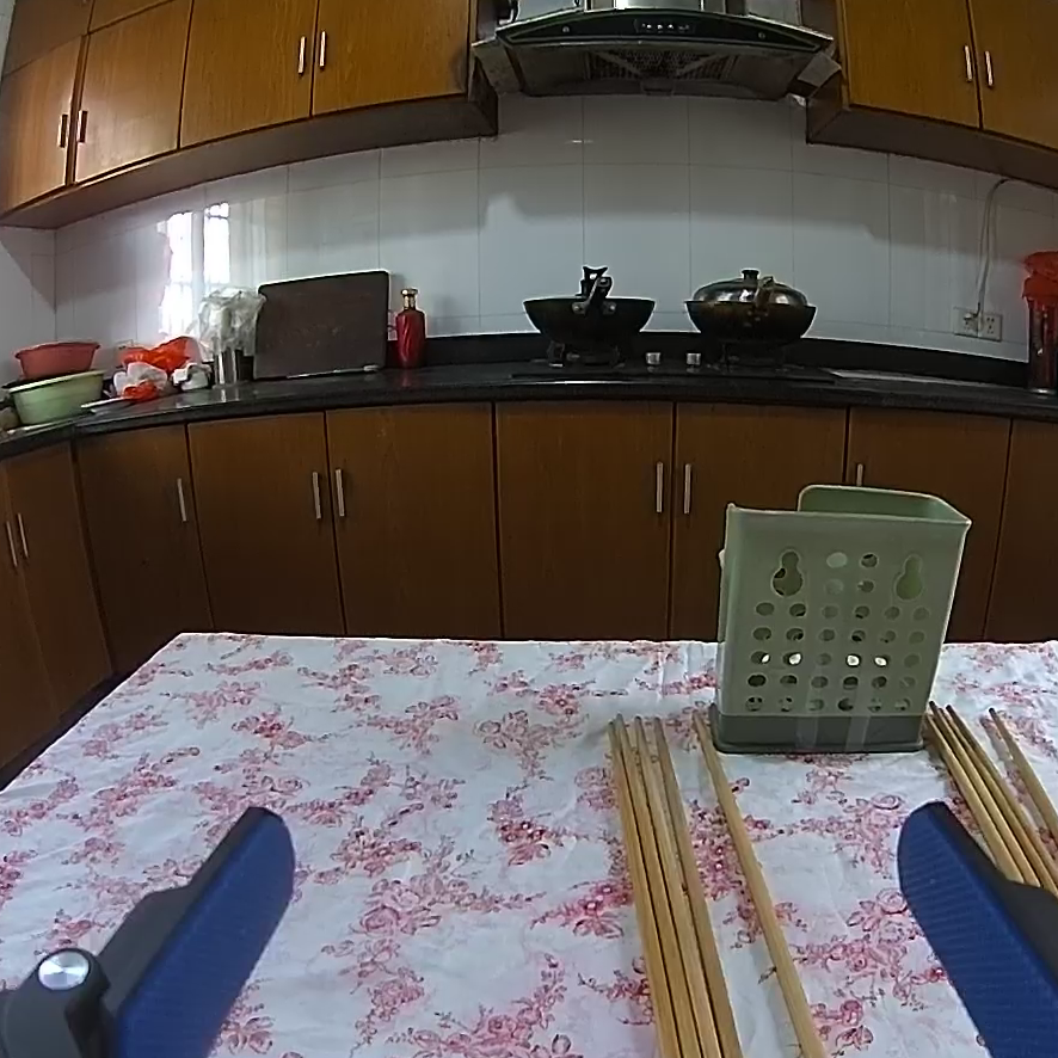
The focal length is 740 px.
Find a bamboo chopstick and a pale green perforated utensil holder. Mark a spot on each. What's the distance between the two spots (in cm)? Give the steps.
Bamboo chopstick: pixel (619, 779), depth ≈ 37.4 cm
Pale green perforated utensil holder: pixel (838, 590), depth ≈ 36.6 cm
Offset in the image plane ≈ 15.0 cm
Depth offset = 37.4 − 36.6 = 0.8 cm
Straight-line distance = √(offset in the image plane² + depth offset²) = √(15.0² + 0.8²) = 15.0 cm
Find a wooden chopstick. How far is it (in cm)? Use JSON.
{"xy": [812, 1047], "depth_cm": 21.2}
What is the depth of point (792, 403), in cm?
144.2
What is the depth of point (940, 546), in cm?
35.2
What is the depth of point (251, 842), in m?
0.098
